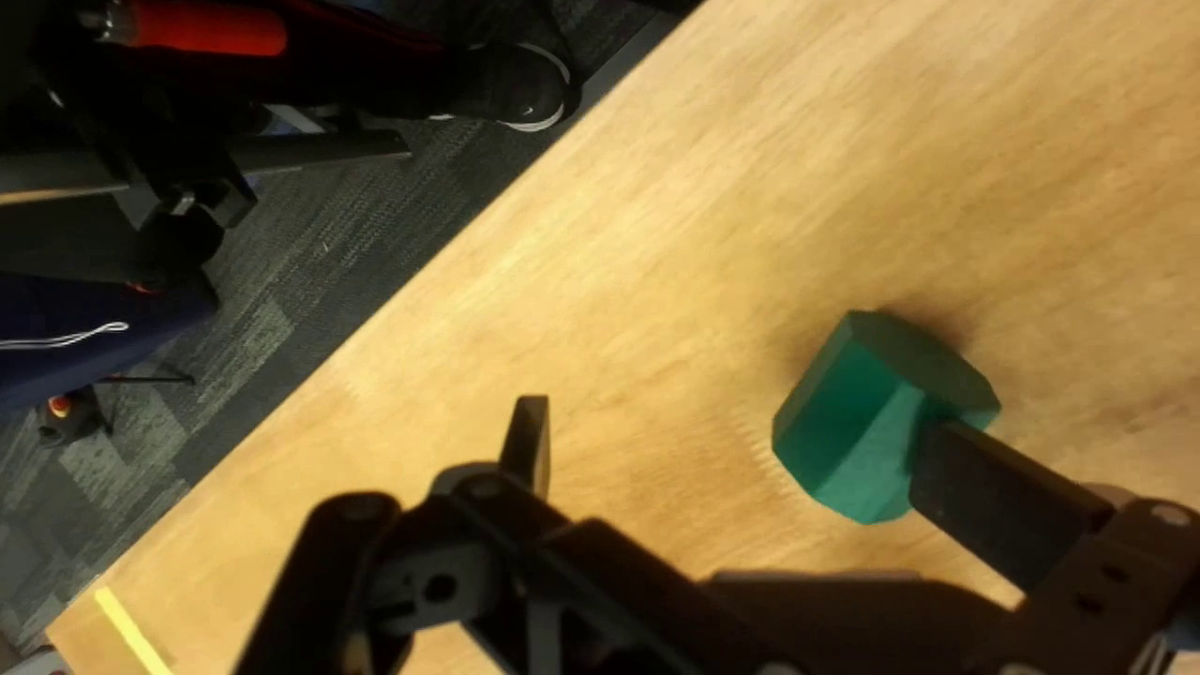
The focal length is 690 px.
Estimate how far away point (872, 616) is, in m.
0.09
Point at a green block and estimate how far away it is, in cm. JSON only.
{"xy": [889, 382], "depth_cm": 14.8}
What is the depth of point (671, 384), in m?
0.21
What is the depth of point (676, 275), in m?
0.20
